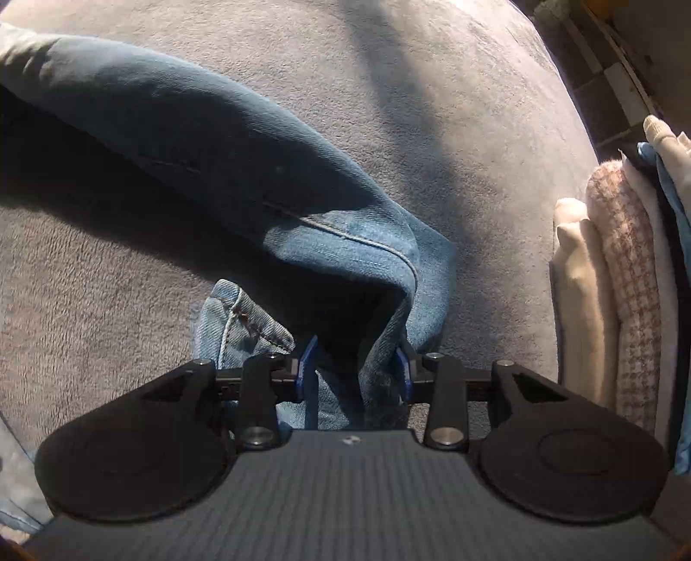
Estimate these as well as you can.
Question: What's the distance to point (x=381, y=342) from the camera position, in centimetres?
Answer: It's 12.6 centimetres away.

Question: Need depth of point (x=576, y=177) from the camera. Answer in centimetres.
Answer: About 37.2 centimetres from the camera.

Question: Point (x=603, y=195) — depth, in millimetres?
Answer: Around 228 millimetres.

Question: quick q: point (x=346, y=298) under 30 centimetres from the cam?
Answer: yep

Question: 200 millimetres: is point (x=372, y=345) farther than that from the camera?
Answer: nope

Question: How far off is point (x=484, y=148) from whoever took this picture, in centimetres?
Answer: Close to 27.6 centimetres.

